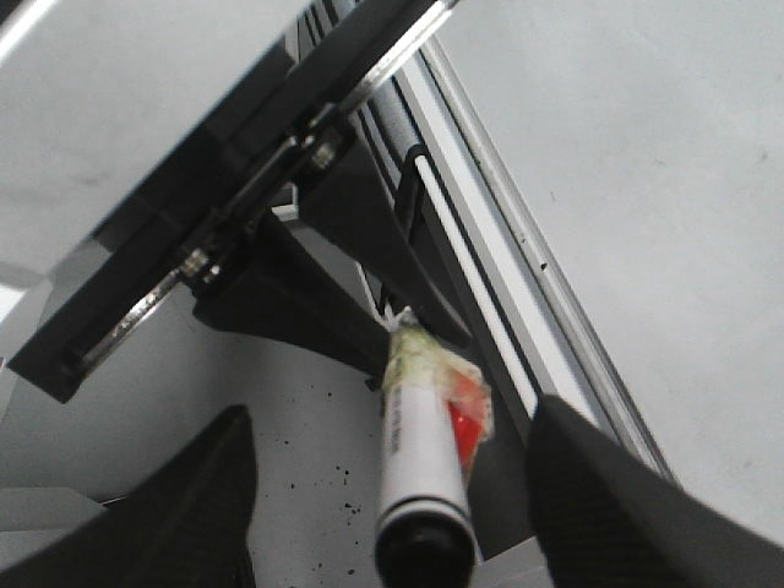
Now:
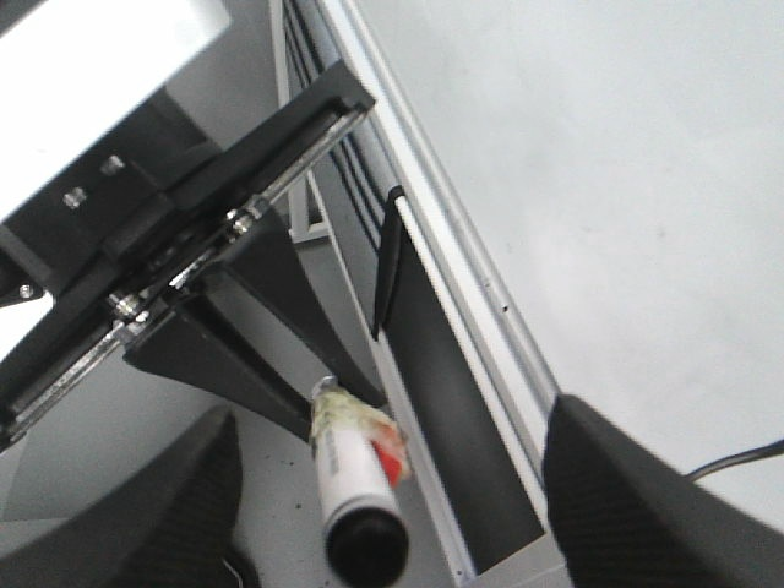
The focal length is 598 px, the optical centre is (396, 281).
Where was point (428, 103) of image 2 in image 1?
[463, 43]
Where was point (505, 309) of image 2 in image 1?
[543, 266]
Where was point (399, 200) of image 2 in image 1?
[419, 159]
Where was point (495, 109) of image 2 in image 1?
[548, 37]
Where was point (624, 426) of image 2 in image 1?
[687, 389]
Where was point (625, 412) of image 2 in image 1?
[690, 372]
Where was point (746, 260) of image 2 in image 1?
out of view
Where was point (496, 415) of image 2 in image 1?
[521, 386]
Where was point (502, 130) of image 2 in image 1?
[556, 61]
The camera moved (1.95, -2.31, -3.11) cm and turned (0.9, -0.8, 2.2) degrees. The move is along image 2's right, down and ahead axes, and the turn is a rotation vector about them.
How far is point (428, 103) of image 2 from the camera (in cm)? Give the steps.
Same point in image 1: (463, 43)
Lens distortion: small
With the camera's turn undone = (463, 43) rotated by (-0.9, 0.8, -2.2) degrees = (462, 51)
Disparity in y = 51 − 103 = -52 px
Pixels from centre = 51 − 281 = -230 px
Depth = (focal length × move down − pixels from centre × move ahead) / disparity = (598 × (-2.31) − (-230) × (-3.11)) / (-52) = (-1381.38 − 715.3) / (-52) = -2096.68 / (-52) = 40.3 cm
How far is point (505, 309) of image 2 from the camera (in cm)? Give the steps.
Same point in image 1: (543, 266)
Lens distortion: small
With the camera's turn undone = (543, 266) rotated by (-0.9, 0.8, -2.2) degrees = (551, 270)
Disparity in x = 551 − 505 = 46 px
Pixels from centre = 551 − 396 = 155 px
Depth = (focal length × move right − pixels from centre × move ahead) / disparity = (598 × 1.95 − 155 × (-3.11)) / 46 = (1166.1 − (-482.05)) / 46 = 1648.15 / 46 = 35.8 cm
